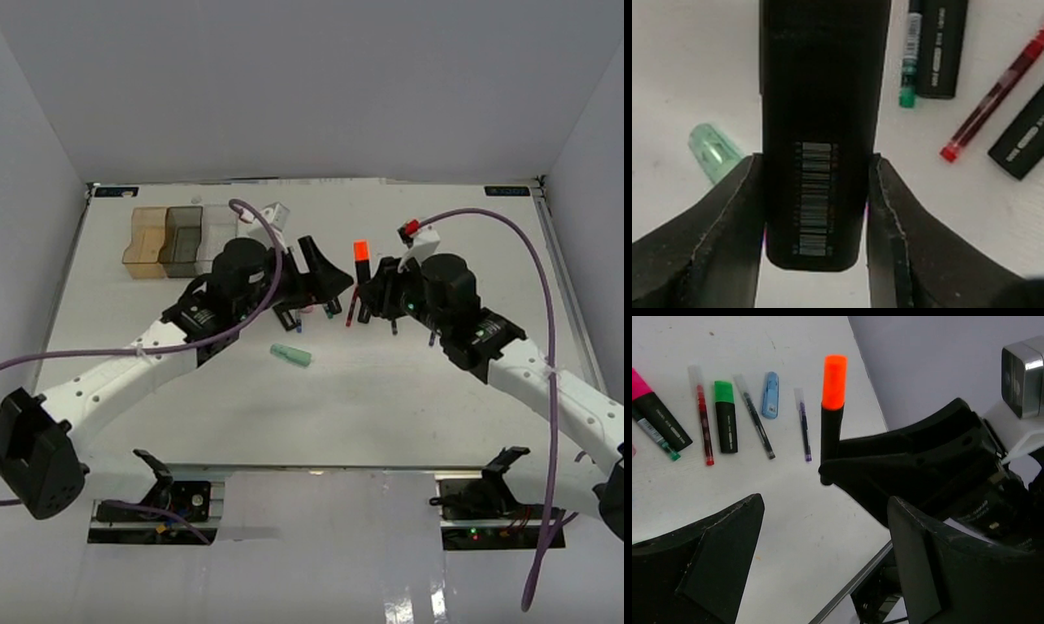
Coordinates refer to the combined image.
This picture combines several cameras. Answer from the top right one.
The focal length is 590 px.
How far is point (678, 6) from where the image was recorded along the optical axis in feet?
1.405

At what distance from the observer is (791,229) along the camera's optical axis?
0.474 ft

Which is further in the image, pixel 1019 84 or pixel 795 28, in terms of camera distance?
pixel 1019 84

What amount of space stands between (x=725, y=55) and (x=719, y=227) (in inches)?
12.73

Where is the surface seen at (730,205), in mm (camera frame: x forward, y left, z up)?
(109, 20, -9)

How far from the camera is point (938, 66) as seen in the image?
341 millimetres

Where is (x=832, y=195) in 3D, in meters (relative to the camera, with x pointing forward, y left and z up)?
(0.139, 0.001, -0.009)

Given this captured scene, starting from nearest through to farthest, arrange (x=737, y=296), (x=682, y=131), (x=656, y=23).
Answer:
(x=737, y=296) < (x=682, y=131) < (x=656, y=23)

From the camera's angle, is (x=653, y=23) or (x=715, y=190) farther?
(x=653, y=23)

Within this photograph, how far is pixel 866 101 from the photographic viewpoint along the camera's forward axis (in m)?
0.128

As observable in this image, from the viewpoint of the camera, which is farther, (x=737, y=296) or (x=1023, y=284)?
(x=737, y=296)

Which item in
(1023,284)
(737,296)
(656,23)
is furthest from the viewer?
(656,23)

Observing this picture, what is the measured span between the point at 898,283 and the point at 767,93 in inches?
2.54

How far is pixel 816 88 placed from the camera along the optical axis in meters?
0.126

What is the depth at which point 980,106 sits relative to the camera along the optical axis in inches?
13.13

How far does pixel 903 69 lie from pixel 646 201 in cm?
19.6

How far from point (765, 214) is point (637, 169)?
292 mm

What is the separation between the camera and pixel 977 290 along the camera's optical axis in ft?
0.232

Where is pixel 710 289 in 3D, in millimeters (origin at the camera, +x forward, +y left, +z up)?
(81, 17, -18)

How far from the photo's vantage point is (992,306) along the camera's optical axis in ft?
0.134

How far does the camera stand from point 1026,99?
333 millimetres

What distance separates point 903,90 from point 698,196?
0.152 meters
